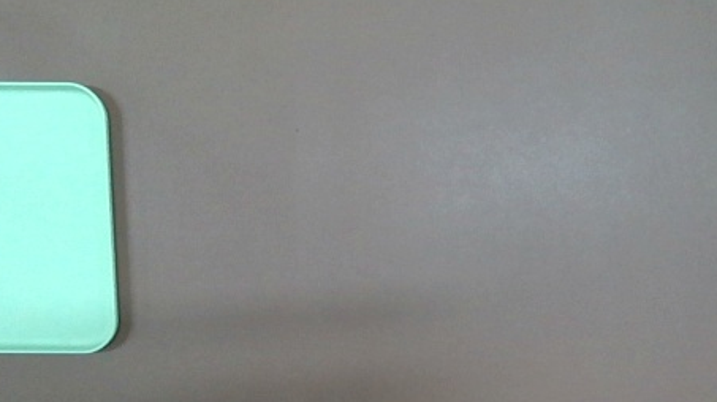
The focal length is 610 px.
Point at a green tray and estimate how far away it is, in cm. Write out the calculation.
Pixel: (18, 171)
Opposite edges: (21, 84), (21, 352)
Span in the image = 352 - 84 = 268 px
Physical span ≈ 26.6 cm
Depth = focal length · physical span / span in the image = 610 · 26.6 / 268 = 60.5 cm
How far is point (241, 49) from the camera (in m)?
0.590
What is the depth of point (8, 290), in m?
0.613
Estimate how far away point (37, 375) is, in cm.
62.8
